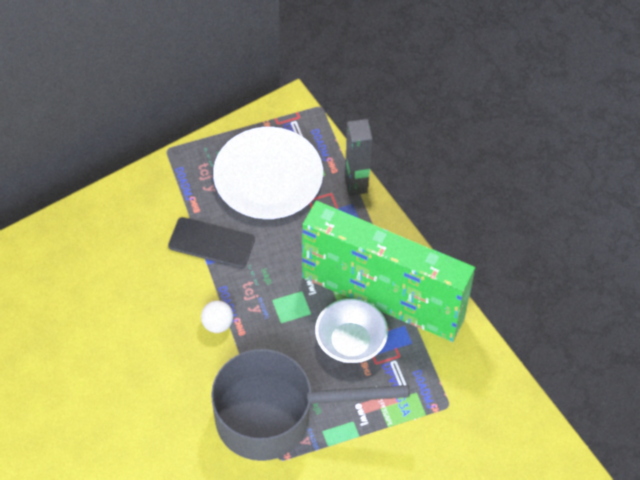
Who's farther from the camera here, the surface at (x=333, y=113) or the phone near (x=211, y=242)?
surface at (x=333, y=113)

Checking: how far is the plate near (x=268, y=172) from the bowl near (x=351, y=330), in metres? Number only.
0.4

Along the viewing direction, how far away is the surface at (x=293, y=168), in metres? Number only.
3.1

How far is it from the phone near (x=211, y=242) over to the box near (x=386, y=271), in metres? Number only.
0.4

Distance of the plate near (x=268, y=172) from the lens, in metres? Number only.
3.1

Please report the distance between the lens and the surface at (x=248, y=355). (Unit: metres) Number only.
2.8

